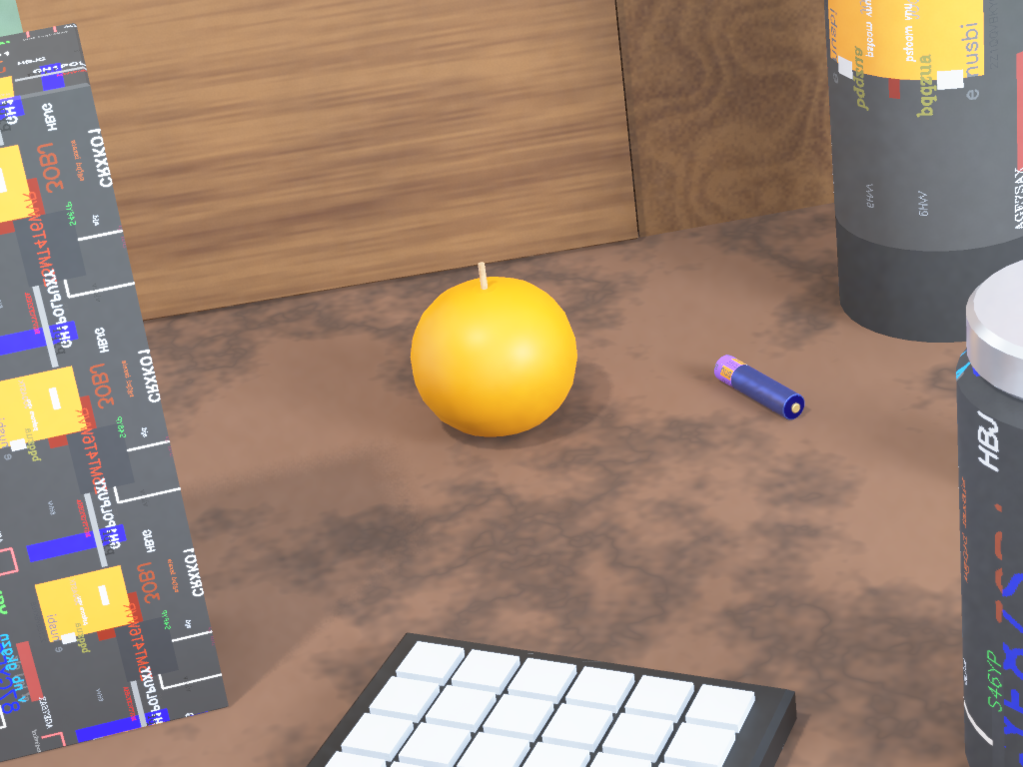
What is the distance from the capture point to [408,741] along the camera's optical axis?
0.636 m

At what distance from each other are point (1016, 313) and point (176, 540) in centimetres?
26.5

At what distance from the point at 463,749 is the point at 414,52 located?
0.372m

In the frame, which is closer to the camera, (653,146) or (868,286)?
(868,286)

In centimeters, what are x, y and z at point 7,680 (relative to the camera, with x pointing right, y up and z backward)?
(-15.6, -9.2, -66.6)

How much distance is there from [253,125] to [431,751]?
1.208ft

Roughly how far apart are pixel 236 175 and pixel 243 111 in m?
0.029

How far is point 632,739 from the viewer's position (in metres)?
0.624

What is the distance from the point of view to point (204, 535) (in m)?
0.786

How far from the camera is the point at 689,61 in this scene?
936mm

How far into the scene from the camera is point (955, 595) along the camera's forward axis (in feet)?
2.287

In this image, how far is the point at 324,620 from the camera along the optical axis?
0.728m

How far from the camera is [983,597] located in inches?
22.53

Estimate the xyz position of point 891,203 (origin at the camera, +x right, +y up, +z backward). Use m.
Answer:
(0.147, 0.070, -0.829)

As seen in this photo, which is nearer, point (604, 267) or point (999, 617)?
point (999, 617)

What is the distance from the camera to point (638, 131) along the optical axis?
947 mm

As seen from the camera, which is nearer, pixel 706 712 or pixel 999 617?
pixel 999 617
